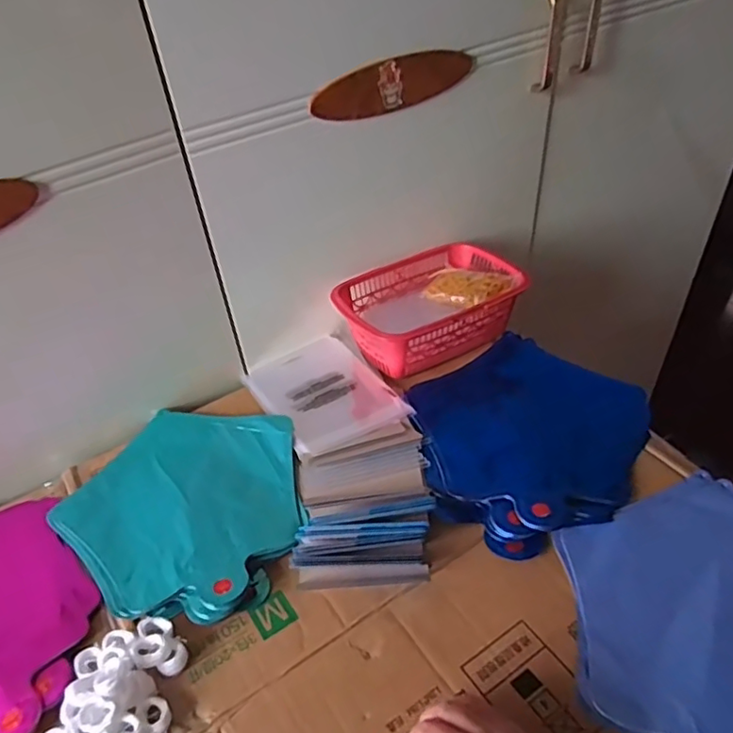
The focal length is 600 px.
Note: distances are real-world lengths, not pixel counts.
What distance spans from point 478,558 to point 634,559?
0.431 ft

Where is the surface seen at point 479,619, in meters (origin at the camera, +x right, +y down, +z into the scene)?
(0.092, 0.207, 0.480)

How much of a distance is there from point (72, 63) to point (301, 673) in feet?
2.181

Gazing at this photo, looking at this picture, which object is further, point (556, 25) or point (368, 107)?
point (556, 25)

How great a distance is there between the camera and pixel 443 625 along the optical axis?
1.571 ft

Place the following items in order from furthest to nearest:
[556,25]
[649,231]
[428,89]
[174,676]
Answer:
[649,231] > [556,25] > [428,89] > [174,676]

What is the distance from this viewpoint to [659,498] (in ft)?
1.832

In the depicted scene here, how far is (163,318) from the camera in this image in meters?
0.701

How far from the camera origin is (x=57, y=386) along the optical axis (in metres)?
0.651

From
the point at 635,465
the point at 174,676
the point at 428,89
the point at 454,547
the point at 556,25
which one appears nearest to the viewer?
the point at 174,676

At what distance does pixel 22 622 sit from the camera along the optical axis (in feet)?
1.606

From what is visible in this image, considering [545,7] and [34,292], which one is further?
[545,7]

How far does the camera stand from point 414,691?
44.1 centimetres

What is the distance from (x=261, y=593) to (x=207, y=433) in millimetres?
207

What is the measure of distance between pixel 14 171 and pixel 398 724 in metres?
0.652

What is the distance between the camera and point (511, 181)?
838 mm

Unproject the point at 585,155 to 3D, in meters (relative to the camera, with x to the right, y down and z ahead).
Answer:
(0.427, -0.408, 1.222)

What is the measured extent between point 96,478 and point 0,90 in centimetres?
41.9

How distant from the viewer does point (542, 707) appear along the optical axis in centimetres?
43.0

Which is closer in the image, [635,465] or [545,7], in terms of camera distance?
[635,465]

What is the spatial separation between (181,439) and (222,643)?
0.243 meters

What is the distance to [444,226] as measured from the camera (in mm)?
875

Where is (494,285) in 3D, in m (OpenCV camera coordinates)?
(0.153, -0.095, 0.735)
